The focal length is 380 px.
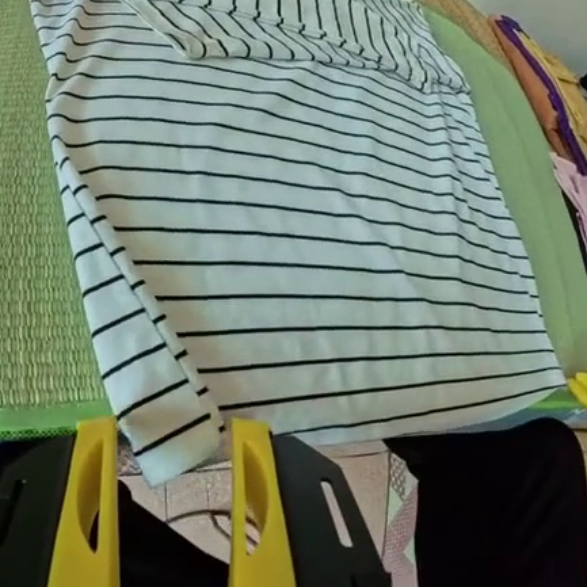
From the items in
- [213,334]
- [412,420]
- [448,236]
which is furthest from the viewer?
[448,236]

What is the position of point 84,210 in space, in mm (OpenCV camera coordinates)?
(-167, -81, 299)

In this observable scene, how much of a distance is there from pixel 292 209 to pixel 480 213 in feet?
1.32

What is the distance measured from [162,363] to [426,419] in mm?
328

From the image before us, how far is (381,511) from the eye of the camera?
130.9cm

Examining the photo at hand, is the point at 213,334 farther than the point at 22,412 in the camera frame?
Yes

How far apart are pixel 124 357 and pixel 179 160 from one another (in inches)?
8.45

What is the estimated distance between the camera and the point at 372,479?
1.32m

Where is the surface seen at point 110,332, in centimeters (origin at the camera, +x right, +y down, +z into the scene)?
(-14.2, 2.5, 27.8)

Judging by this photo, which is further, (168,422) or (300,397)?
(300,397)

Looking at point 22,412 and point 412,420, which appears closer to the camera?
point 22,412

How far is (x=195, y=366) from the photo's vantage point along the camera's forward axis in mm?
312

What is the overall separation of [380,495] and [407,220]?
45.61 inches

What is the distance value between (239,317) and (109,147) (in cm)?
21.0

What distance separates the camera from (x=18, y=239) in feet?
0.93

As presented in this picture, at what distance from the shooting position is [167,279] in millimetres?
328

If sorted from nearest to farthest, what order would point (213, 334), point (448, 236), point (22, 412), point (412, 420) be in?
point (22, 412), point (213, 334), point (412, 420), point (448, 236)

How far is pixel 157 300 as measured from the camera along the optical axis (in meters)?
0.32

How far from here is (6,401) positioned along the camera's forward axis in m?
0.23

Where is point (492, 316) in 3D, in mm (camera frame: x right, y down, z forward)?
(313, 13, 588)

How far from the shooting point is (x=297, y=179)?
454mm

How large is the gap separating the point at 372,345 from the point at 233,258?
0.17 m

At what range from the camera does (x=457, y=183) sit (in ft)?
2.07
